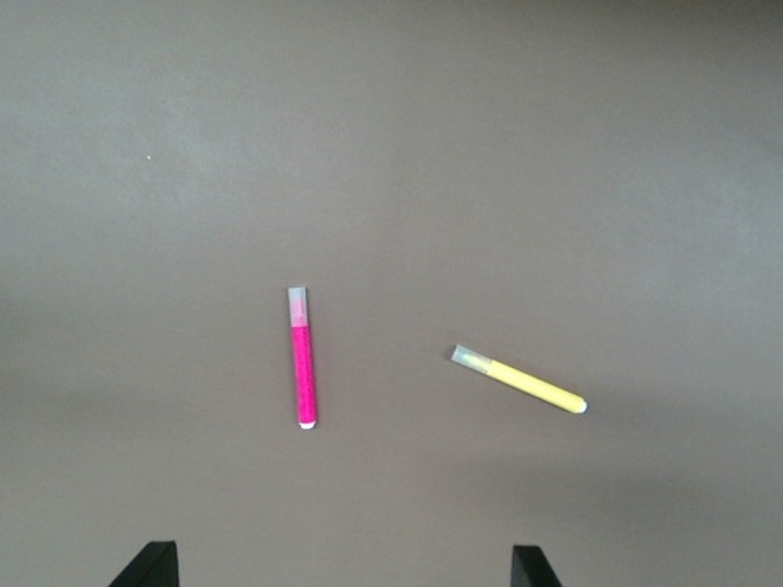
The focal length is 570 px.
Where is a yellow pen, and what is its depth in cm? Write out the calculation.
Position in the image: (520, 380)
Endpoints: (452, 351), (586, 409)
Size in the image = √((586 − 452)² + (409 − 351)²) = 146 px
Actual size ≈ 13.4 cm
Depth = focal length × actual size ÷ size in the image = 570 × 13.4 ÷ 146 = 52.3 cm
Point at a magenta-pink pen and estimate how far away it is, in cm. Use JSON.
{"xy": [306, 358], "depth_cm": 51.5}
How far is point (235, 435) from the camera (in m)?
0.55
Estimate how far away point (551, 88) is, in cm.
47.7
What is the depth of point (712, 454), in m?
0.53
